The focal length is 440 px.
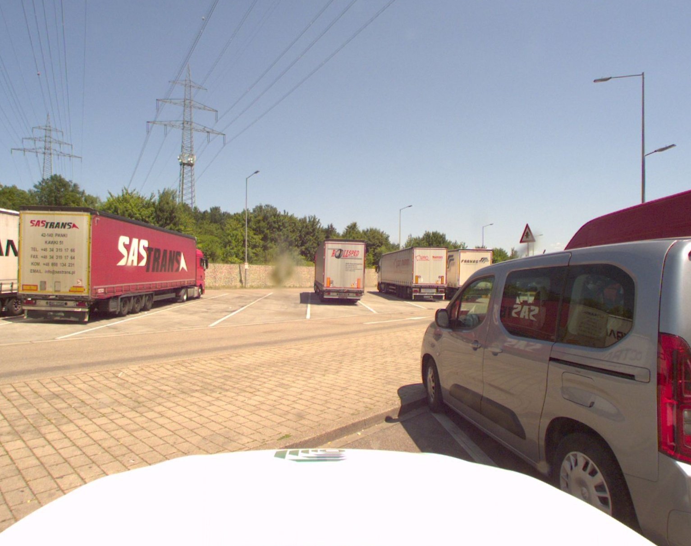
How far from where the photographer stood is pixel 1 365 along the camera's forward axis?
7.47 m

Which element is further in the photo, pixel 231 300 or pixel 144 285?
pixel 231 300

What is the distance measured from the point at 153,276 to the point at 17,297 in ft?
18.5

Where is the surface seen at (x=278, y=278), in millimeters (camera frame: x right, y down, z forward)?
(-8333, 649, 51884)

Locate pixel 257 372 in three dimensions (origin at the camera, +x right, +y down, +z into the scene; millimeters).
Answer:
(-1409, 1538, 6699)

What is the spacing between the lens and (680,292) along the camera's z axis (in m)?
2.26

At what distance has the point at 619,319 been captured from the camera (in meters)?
2.47

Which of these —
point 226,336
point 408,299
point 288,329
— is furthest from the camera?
point 408,299

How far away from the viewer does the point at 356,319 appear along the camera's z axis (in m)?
18.2

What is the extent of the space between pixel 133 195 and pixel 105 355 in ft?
127

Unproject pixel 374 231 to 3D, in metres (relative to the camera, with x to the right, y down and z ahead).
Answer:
(4.31, -6.75, 74.25)

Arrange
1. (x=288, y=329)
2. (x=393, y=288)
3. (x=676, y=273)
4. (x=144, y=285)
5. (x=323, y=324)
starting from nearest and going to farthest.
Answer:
(x=676, y=273) < (x=288, y=329) < (x=323, y=324) < (x=144, y=285) < (x=393, y=288)

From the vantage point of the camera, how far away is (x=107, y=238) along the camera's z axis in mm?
15485

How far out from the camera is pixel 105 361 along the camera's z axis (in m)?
7.83

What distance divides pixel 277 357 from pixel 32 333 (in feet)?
30.3

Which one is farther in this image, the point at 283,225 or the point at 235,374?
the point at 283,225

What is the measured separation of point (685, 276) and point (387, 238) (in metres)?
72.3

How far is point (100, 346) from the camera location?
10.1 metres

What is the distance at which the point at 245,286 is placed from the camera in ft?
156

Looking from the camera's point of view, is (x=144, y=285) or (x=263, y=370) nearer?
(x=263, y=370)

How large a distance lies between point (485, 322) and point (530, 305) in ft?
1.82

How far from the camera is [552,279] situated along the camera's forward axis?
307 centimetres

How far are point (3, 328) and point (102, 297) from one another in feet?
10.3
